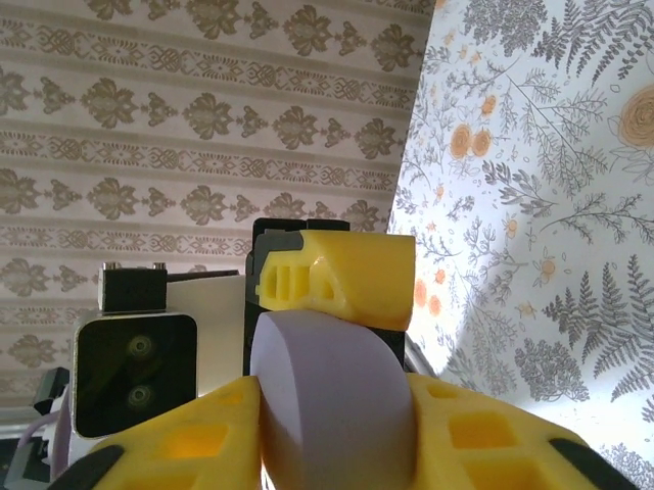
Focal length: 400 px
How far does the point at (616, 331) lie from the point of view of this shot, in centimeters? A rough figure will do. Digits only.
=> 27
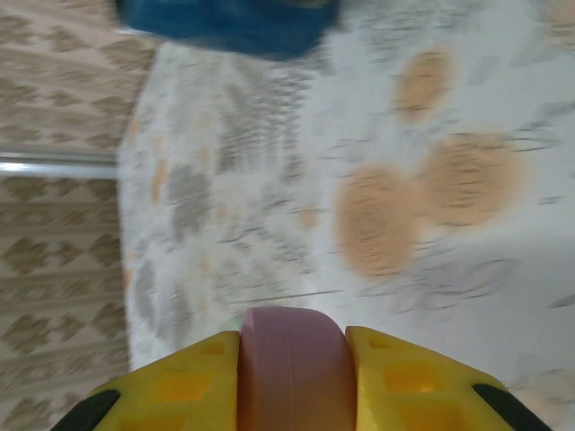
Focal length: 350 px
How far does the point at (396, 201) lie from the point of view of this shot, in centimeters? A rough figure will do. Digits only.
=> 14
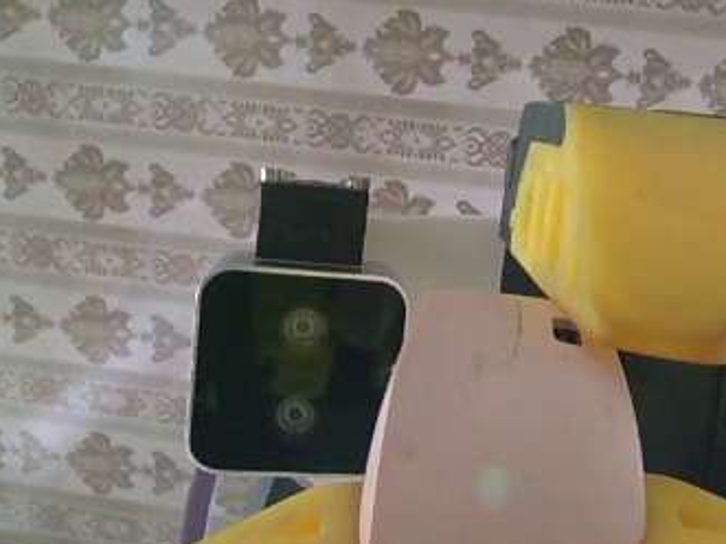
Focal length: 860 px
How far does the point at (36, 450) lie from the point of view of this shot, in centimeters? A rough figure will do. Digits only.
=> 90
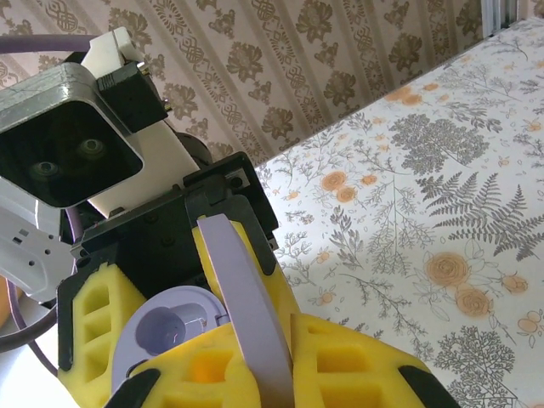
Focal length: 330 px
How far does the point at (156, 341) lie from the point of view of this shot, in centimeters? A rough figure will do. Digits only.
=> 11
